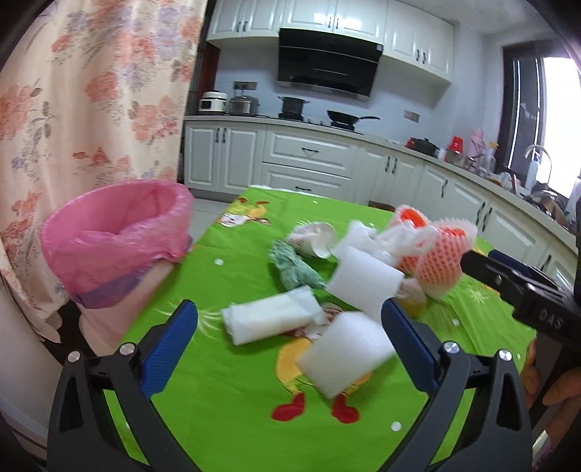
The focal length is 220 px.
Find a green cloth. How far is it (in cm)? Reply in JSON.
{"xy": [297, 274], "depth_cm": 25.4}
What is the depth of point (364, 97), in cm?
180.6
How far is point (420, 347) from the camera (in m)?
0.07
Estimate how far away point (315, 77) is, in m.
1.69
